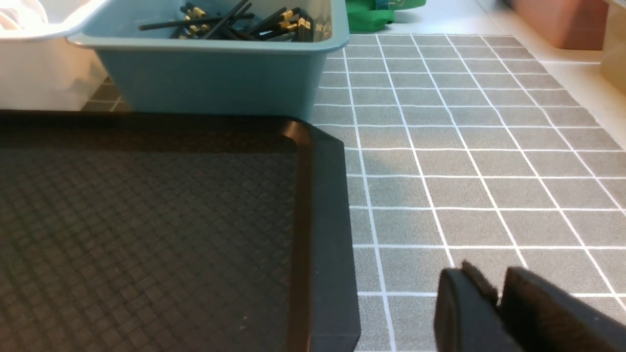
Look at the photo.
Q1. What's the distance to the black textured tray at 146,234 from the camera position?
A1. 32.2 cm.

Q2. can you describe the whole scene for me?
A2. a tiled surface with a large dark textured tray on the left and an open bin behind it holding a jumble of dark, thin items. there's something green near the top, some blurry objects in the upper right corner, and the dark tips of a gripper at the bottom right. nothing is being held by the gripper as far as the photo shows.

Q3. In this picture, how far from the camera is the spot at 43,69?
A3. 40.6 cm.

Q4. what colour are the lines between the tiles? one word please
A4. white

